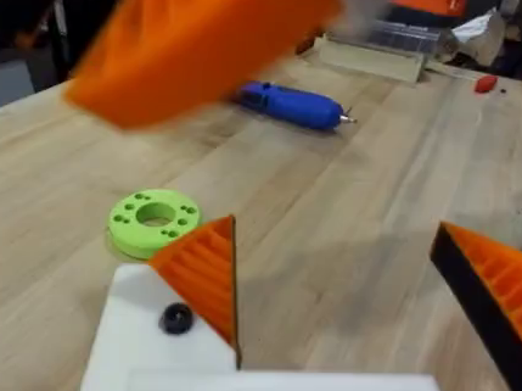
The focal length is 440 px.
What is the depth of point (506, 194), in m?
0.528
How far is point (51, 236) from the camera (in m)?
0.429
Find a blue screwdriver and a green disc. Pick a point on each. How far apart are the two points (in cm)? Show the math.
Blue screwdriver: pixel (307, 109), depth ≈ 60.9 cm
Green disc: pixel (156, 213), depth ≈ 45.2 cm
Gap across the image ≈ 23.1 cm
Depth gap = 60.9 − 45.2 = 15.7 cm
Total distance = √(gap across the image² + depth gap²) = √(23.1² + 15.7²) = 27.9 cm
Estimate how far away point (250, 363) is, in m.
0.331
